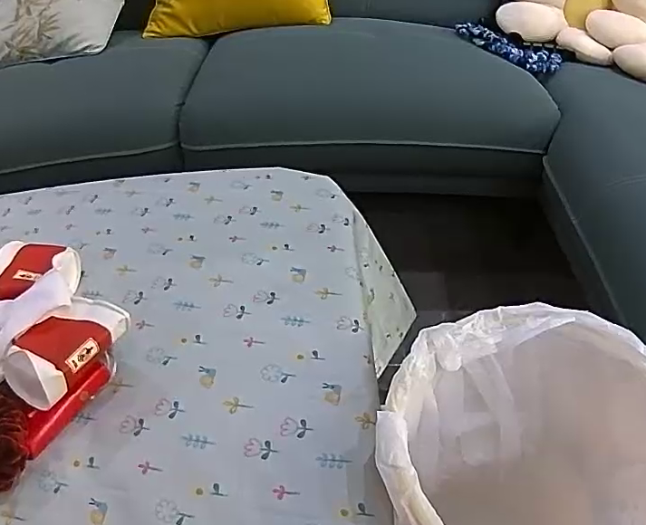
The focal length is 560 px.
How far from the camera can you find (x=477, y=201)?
4.603ft

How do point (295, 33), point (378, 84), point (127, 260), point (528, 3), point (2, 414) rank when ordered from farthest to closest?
point (528, 3), point (295, 33), point (378, 84), point (127, 260), point (2, 414)

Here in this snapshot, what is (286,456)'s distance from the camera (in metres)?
0.367

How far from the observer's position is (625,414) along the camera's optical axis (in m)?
0.423

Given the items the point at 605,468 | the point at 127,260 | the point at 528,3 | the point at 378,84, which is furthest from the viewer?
the point at 528,3

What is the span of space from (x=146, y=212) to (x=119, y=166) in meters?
0.462

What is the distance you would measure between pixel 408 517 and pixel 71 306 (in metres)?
0.297

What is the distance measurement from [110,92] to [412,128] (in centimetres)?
57.7

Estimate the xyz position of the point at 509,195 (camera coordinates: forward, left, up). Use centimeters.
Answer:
(110.4, -37.4, 14.5)

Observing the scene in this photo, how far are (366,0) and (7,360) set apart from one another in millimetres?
1258

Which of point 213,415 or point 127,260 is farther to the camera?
point 127,260

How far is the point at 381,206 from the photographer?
1.366 metres

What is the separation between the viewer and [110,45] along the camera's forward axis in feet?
3.840

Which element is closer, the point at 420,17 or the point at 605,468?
the point at 605,468

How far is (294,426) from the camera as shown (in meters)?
0.386

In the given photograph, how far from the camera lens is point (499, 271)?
121.6 centimetres

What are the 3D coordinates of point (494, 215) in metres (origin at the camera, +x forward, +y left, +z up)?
(1.364, -0.421, 0.125)

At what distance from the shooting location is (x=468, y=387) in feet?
1.486

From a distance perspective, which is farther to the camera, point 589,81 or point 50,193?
point 589,81

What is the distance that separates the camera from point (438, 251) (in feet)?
4.128

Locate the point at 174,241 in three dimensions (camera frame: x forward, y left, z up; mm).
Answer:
(552, 149, 25)

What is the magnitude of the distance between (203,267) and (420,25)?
3.345 ft

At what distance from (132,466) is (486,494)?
1.227ft
